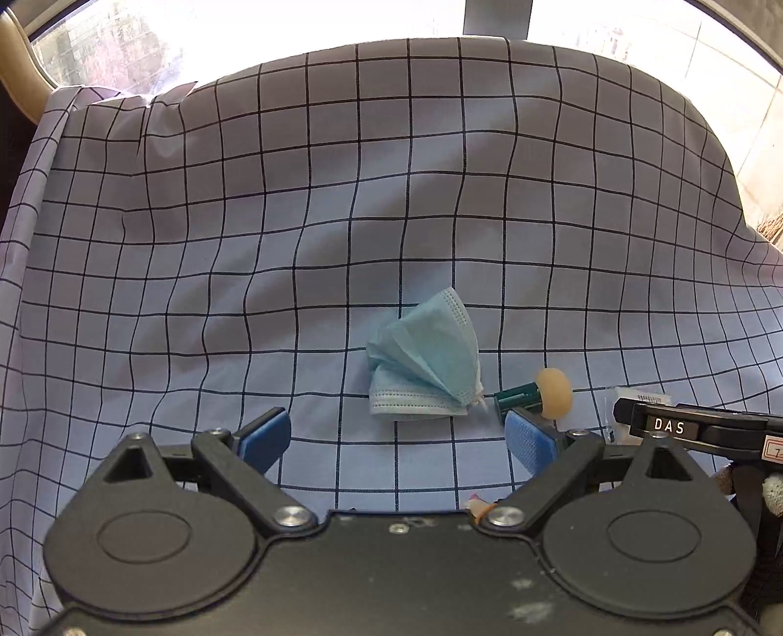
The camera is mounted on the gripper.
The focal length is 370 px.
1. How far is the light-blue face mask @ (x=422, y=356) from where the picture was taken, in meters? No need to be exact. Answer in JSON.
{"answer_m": 0.26}
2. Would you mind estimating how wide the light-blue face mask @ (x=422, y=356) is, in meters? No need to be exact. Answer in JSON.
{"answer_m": 0.08}
